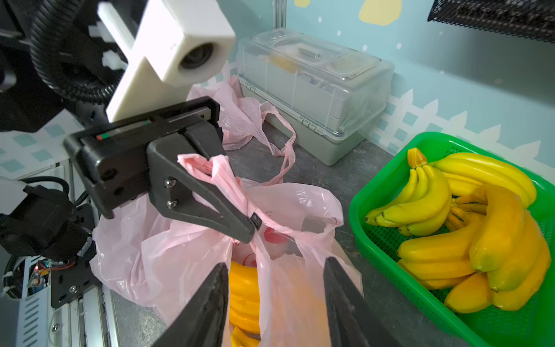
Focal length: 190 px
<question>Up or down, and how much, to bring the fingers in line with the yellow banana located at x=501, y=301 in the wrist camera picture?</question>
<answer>down 18.4 centimeters</answer>
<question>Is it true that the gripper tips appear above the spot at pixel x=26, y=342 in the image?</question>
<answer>yes</answer>
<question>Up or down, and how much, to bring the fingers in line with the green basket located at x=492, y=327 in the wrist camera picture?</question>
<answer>down 22.8 centimeters</answer>
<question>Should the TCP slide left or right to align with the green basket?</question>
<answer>right</answer>
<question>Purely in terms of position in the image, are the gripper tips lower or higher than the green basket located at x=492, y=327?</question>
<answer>higher</answer>
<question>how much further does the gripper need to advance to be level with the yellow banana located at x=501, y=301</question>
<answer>about 10.2 centimeters</answer>
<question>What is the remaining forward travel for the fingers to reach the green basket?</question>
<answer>about 9.5 centimeters</answer>
